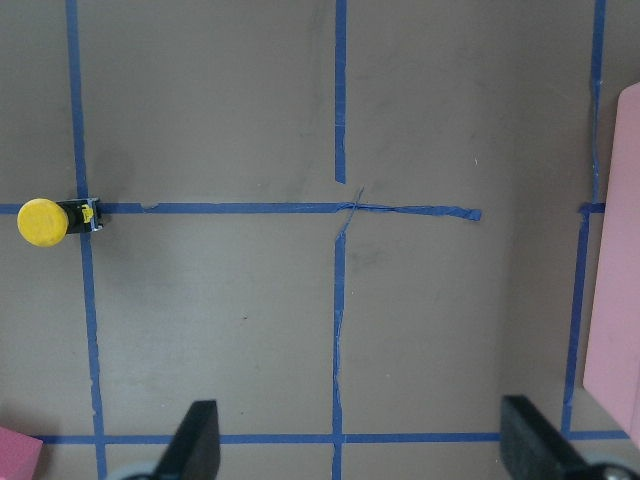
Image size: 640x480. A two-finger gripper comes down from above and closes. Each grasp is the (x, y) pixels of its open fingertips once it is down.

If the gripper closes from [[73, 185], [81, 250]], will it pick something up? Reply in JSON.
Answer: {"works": true}

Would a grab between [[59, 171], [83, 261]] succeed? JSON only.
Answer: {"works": true}

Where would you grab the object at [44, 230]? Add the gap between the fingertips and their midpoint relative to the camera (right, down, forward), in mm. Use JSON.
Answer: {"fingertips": [[52, 185], [71, 252]], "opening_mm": 58, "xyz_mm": [-219, -19, 392]}

